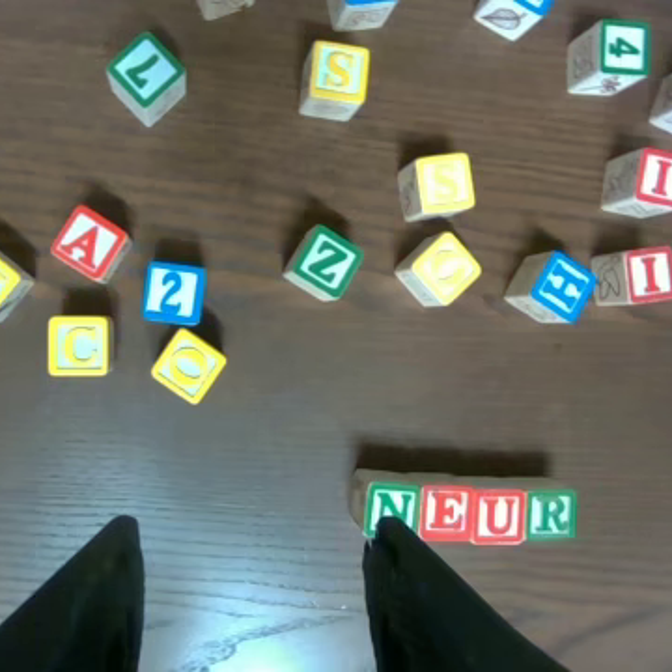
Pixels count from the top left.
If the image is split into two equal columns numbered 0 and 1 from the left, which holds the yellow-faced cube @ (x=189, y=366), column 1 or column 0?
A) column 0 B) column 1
A
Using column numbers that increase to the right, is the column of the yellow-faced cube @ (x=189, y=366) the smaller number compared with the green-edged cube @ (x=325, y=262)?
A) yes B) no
A
